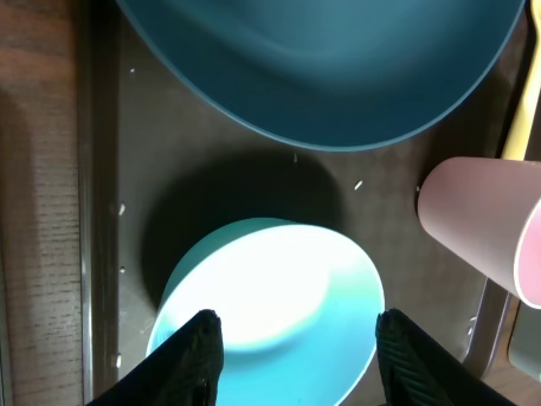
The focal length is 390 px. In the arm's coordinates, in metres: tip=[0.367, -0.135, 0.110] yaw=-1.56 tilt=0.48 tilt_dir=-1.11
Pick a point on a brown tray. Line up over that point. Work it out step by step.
Brown tray: at (173, 162)
Going straight down, the gripper lands at: (197, 207)
Error right in the image ≈ -0.011 m
Error up in the image ≈ 0.024 m
Image right, in the arm's axes = (cos(yaw), sin(yaw)) = (cos(-1.56), sin(-1.56)) = (0.011, -1.000)
Image up, in the arm's axes = (-sin(yaw), cos(yaw)) = (1.000, 0.011)
Move = error right × image right + error up × image up = -0.011 × (0.011, -1.000) + 0.024 × (1.000, 0.011) = (0.024, 0.011) m
New position = tip + move = (0.367, -0.135) + (0.024, 0.011) = (0.391, -0.124) m
Distance to move = √(0.024² + 0.011²) = 0.026 m
Lined up to begin with (within 0.02 m)? 0.026 ≥ 0.02, so no
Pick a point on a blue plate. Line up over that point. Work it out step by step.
Blue plate: at (336, 62)
Going straight down, the gripper lands at: (197, 207)
Error right in the image ≈ 0.074 m
Error up in the image ≈ 0.073 m
Image right, in the arm's axes = (cos(yaw), sin(yaw)) = (cos(-1.56), sin(-1.56)) = (0.011, -1.000)
Image up, in the arm's axes = (-sin(yaw), cos(yaw)) = (1.000, 0.011)
Move = error right × image right + error up × image up = 0.074 × (0.011, -1.000) + 0.073 × (1.000, 0.011) = (0.074, -0.073) m
New position = tip + move = (0.367, -0.135) + (0.074, -0.073) = (0.441, -0.208) m
Distance to move = √(0.074² + (-0.073)²) = 0.104 m
Lined up to begin with (within 0.02 m)? 0.104 ≥ 0.02, so no
